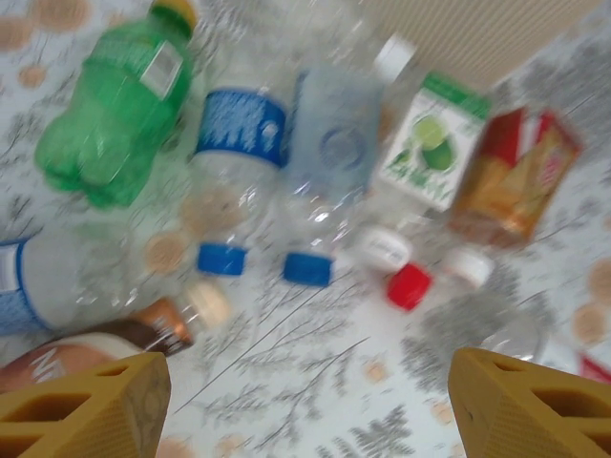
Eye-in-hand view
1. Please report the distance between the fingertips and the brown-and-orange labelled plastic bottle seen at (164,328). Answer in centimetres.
14.8 cm
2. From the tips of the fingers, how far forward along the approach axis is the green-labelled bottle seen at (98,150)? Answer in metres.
0.132 m
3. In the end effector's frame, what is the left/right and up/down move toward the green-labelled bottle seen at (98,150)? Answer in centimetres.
left: 11.4 cm, up: 2.3 cm
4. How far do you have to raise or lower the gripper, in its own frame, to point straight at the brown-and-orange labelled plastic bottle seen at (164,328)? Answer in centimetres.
down: 7.3 cm
